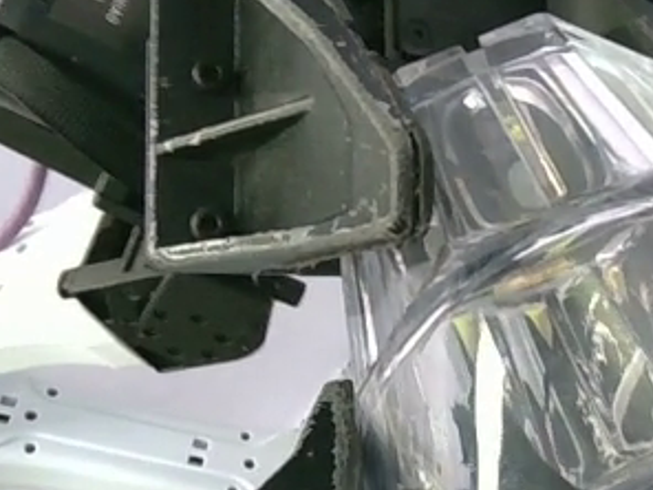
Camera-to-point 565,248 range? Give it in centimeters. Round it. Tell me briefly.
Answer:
Approximately 10 cm.
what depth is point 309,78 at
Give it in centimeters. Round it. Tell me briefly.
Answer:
Close to 15 cm.
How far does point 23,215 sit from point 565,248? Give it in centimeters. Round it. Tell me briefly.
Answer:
31 cm or so.
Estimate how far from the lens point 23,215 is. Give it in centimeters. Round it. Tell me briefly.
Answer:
I'd say 37 cm.
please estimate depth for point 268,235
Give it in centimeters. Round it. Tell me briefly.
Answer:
It's roughly 15 cm from the lens.
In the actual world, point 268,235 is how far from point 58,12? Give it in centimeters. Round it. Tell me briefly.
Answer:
Somewhere around 13 cm.
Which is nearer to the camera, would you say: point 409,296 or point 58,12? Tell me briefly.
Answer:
That would be point 409,296.
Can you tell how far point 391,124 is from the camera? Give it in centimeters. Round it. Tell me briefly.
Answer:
Estimated at 12 cm.
